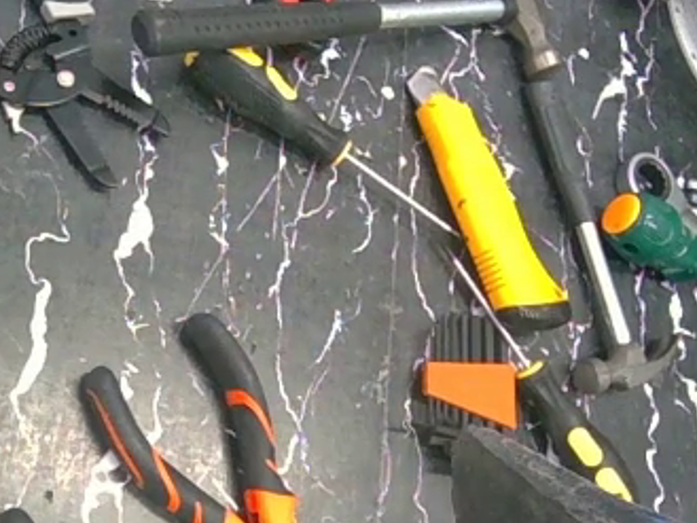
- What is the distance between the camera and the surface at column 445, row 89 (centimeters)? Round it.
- It's 49 centimeters away.
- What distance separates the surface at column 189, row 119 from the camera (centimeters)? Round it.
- Looks like 41 centimeters.
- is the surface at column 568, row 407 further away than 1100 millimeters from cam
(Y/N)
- N
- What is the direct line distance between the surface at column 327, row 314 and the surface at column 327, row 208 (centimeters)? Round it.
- Just about 5 centimeters.
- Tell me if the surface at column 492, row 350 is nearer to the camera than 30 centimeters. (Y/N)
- N
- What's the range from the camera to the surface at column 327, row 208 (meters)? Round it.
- The depth is 0.44 meters.
